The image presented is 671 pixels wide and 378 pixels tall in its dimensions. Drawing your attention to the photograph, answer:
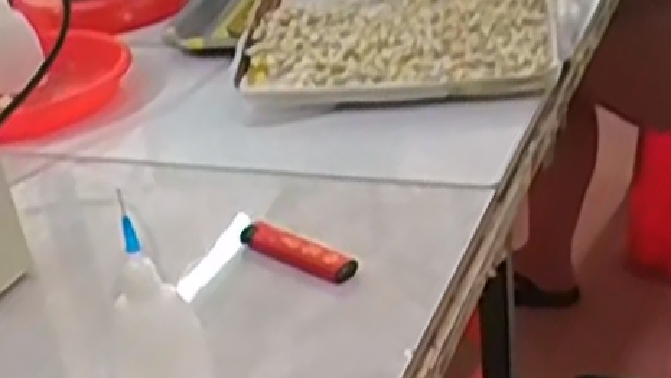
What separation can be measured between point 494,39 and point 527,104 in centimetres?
8.9

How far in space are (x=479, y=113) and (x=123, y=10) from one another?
462 mm

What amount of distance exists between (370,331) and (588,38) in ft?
1.425

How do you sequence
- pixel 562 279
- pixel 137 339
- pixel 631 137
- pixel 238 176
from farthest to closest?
pixel 562 279, pixel 631 137, pixel 238 176, pixel 137 339

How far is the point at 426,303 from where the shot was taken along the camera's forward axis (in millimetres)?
577

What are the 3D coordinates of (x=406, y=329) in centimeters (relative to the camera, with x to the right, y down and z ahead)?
(3.6, 7.2, 55.9)

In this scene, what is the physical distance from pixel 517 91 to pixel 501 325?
38.4 centimetres

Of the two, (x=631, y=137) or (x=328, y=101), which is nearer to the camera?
(x=328, y=101)

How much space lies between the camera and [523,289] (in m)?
1.848

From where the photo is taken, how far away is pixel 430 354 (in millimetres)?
549

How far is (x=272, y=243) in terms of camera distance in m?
0.626

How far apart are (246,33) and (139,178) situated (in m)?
0.200

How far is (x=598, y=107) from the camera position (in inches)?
62.60

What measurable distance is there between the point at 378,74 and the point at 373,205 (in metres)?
0.171

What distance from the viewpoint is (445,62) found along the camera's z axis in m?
0.807

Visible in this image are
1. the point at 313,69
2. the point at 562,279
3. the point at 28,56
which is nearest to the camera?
the point at 313,69

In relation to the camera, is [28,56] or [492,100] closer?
[492,100]

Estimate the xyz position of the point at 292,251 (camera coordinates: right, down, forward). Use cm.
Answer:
(-2.5, 3.6, 61.9)

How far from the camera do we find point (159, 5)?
1.096 metres

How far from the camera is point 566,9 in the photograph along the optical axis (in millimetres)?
864

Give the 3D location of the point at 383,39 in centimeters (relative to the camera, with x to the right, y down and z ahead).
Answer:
(3.7, -11.6, 84.4)

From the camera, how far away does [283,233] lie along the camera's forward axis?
0.628 meters

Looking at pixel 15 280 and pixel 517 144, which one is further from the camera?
pixel 517 144
